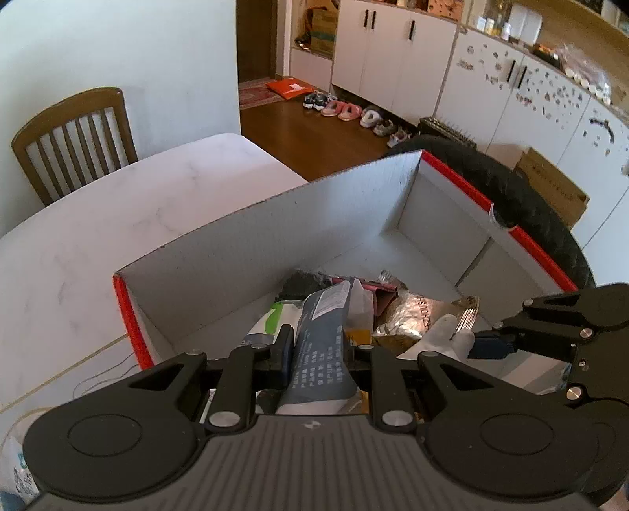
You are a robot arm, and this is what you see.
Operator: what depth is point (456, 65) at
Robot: 128.8 centimetres
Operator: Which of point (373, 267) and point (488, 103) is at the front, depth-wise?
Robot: Point (373, 267)
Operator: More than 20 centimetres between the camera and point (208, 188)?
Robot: Yes
